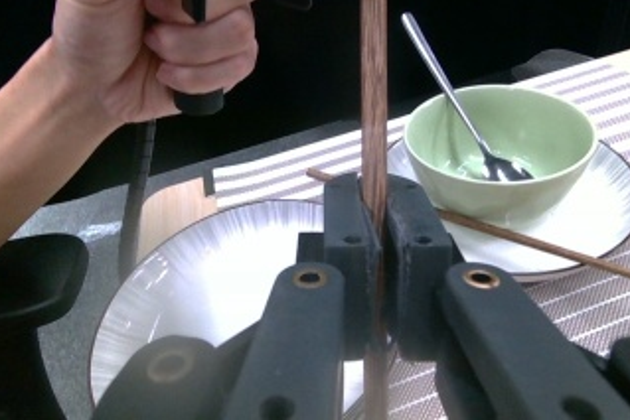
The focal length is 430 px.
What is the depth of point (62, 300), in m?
0.303
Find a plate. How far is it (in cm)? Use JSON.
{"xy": [591, 221], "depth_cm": 29.9}
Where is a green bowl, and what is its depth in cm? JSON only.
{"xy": [536, 129], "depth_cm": 31.8}
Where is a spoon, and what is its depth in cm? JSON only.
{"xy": [502, 170], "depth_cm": 30.7}
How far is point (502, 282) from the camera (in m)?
0.069
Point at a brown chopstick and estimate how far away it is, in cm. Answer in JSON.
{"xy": [467, 221], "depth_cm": 27.4}
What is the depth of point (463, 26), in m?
1.420
